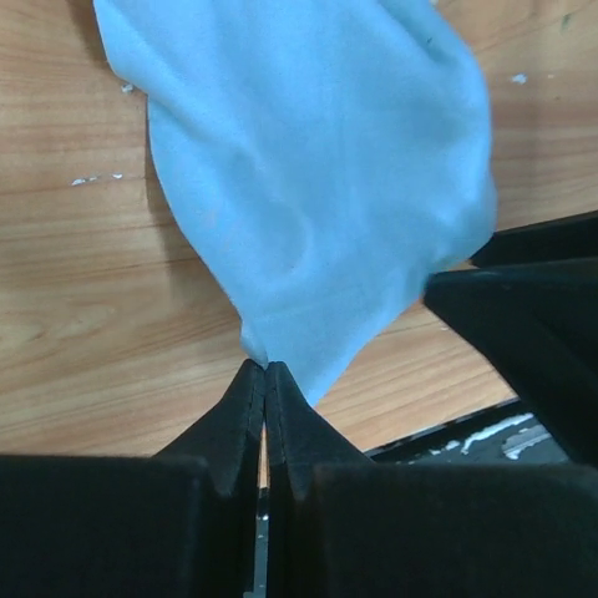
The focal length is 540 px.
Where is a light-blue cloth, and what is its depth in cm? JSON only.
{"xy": [319, 109], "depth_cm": 15.1}
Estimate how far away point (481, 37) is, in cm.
17.1
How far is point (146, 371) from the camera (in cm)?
16.2
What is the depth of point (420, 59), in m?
0.153
